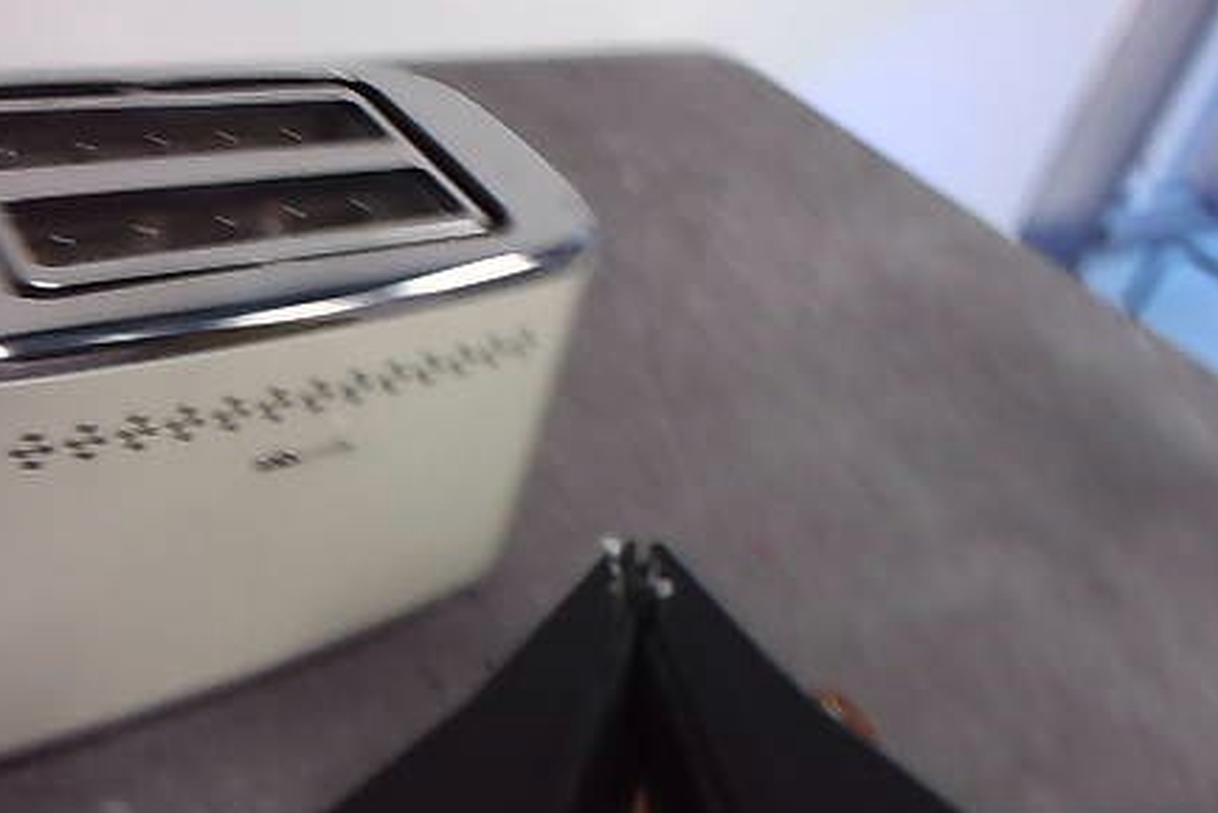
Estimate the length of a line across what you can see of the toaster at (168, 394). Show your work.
Real size ≈ 21.4 cm
Opposite edges: (155, 73), (182, 697)
Size in the image = √((182 − 155)² + (697 − 73)²) = 625 px
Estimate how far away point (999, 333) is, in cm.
86.2
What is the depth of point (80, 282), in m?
0.344
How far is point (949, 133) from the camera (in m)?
1.486
